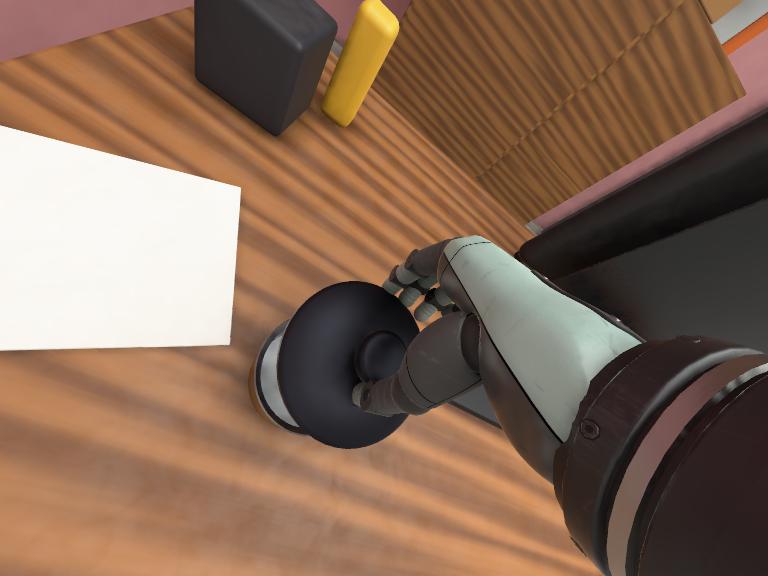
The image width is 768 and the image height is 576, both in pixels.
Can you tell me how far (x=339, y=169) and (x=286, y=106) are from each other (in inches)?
4.81

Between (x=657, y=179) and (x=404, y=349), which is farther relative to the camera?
(x=657, y=179)

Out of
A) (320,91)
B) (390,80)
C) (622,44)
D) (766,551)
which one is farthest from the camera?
(390,80)

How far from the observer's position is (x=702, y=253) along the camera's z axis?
35.2 centimetres

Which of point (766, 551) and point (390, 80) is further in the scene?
point (390, 80)

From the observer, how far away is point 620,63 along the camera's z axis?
122.8 centimetres

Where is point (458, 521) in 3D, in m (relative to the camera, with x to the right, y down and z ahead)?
(0.097, 0.304, 0.351)

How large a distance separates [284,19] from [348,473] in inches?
20.92

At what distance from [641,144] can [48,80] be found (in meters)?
2.152

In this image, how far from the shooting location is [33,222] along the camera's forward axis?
0.782 ft

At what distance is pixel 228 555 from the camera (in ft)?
0.752

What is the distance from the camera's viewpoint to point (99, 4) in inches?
32.69

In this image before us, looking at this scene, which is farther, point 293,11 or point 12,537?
point 293,11

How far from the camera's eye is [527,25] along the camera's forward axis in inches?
47.17

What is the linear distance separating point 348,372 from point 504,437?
0.402m

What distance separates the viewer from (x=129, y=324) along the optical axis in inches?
9.73

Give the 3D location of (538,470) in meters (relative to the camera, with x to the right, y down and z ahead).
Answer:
(0.040, 0.047, 0.070)

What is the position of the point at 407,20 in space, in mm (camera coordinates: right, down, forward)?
(112, -1276, 1288)

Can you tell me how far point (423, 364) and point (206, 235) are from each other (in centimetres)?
31.6

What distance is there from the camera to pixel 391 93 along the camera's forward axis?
5.074 feet

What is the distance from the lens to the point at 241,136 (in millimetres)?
393

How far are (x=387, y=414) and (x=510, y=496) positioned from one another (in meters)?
0.406

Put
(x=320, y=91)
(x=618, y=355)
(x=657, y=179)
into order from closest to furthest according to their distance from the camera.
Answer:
(x=618, y=355) → (x=657, y=179) → (x=320, y=91)
